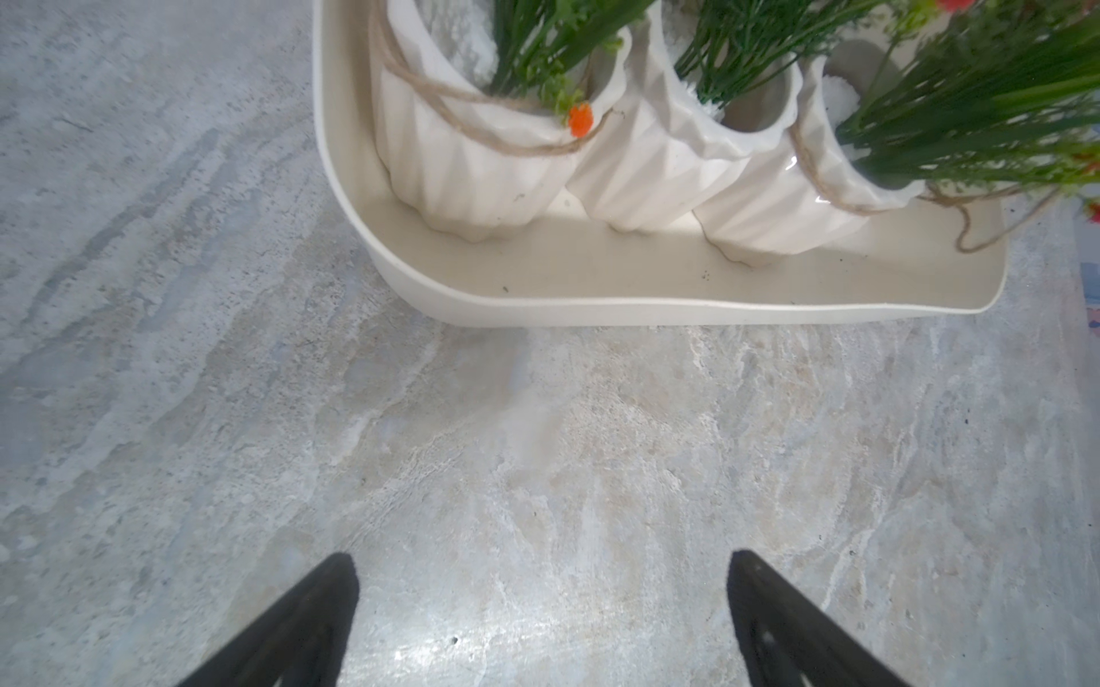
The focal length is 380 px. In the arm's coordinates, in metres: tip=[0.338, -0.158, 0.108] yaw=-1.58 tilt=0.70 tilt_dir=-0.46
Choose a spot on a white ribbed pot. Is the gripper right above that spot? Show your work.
White ribbed pot: pixel (475, 189)
Where the gripper would land: (474, 492)
Error right in the image ≈ -0.013 m
Error up in the image ≈ 0.111 m
Image right, in the arm's axes = (cos(yaw), sin(yaw)) = (cos(-1.58), sin(-1.58)) = (-0.009, -1.000)
Image up, in the arm's axes = (-sin(yaw), cos(yaw)) = (1.000, -0.009)
Move = error right × image right + error up × image up = -0.013 × (-0.009, -1.000) + 0.111 × (1.000, -0.009) = (0.111, 0.012) m
New position = tip + move = (0.338, -0.158) + (0.111, 0.012) = (0.449, -0.146) m
Distance to move = √(0.111² + 0.012²) = 0.112 m
Lined up (within 0.02 m)? 0.112 ≥ 0.02, so no
